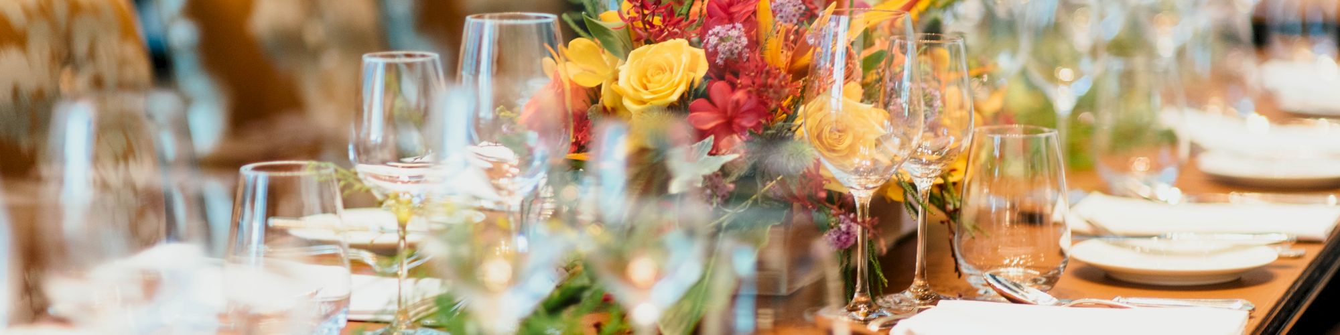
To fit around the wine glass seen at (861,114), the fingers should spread 8 cm.
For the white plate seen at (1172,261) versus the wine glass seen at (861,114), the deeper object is the white plate.
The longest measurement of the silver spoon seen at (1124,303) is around 20 cm.
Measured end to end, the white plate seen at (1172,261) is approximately 16 cm.
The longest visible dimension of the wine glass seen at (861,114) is 21 cm.
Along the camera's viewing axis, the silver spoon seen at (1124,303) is 141 cm out.
